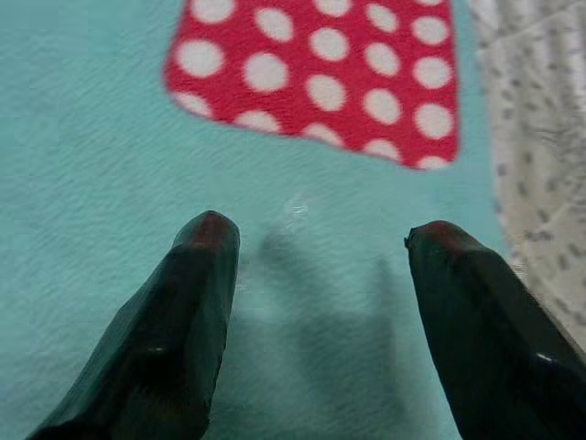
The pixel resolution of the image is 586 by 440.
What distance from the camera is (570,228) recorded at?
190 millimetres

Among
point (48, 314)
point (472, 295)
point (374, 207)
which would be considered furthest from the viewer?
point (374, 207)

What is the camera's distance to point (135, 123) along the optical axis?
12.9cm

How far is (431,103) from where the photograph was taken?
7.12 inches

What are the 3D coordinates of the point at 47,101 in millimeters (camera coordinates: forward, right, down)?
(122, -81, -38)

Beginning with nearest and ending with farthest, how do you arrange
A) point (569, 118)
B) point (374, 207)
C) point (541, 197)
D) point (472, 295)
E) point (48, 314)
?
1. point (472, 295)
2. point (48, 314)
3. point (374, 207)
4. point (541, 197)
5. point (569, 118)

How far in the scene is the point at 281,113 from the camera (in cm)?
15.1

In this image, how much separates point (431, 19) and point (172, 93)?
15.1 cm

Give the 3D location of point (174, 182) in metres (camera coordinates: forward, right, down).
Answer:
(0.126, -0.040, -0.011)

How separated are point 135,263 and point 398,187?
105 millimetres

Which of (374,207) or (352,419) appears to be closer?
(352,419)

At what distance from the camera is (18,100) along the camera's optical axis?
12.0 cm

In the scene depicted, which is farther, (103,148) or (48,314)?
(103,148)

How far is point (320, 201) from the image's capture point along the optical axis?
141mm

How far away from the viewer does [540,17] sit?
0.25m

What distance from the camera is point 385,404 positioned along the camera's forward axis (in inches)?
4.71

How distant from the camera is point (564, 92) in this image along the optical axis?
0.23 m

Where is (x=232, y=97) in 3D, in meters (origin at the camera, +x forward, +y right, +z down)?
(0.146, -0.024, -0.047)

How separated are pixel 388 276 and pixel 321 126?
0.216 feet

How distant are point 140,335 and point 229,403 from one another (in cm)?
5.9

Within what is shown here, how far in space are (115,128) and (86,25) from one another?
45mm

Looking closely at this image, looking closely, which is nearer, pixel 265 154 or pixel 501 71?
pixel 265 154

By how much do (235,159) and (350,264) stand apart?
0.06 metres
